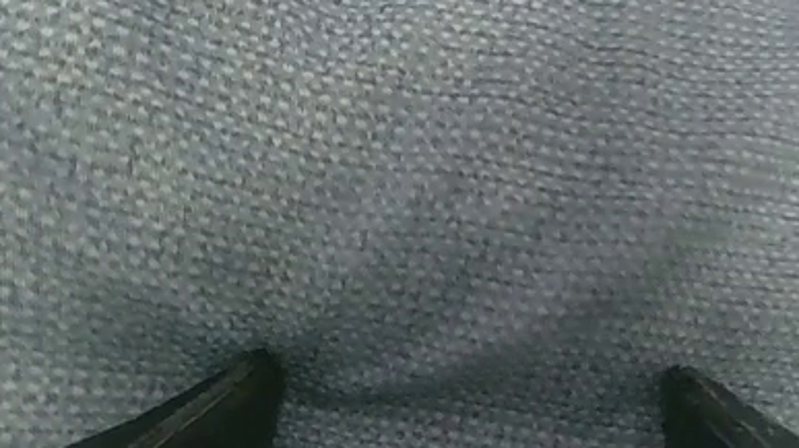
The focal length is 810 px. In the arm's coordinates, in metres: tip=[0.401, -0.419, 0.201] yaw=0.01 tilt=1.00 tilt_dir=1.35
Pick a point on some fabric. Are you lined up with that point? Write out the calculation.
Fabric: pixel (504, 93)
Spot straight below the gripper: (468, 379)
Error right in the picture ≈ 0.001 m
Error up in the picture ≈ 0.049 m
Picture right, in the arm's axes = (cos(yaw), sin(yaw)) = (cos(0.01), sin(0.01)) = (1.000, 0.010)
Picture up, in the arm's axes = (-sin(yaw), cos(yaw)) = (-0.010, 1.000)
Move = error right · picture right + error up · picture up = 0.001 · (1.000, 0.010) + 0.049 · (-0.010, 1.000) = (0.001, 0.049) m
Goal = tip + move = (0.401, -0.419) + (0.001, 0.049) = (0.402, -0.370) m
Distance to move = √(0.001² + 0.049²) = 0.049 m
Lined up (within 0.02 m)? 0.049 ≥ 0.02, so no
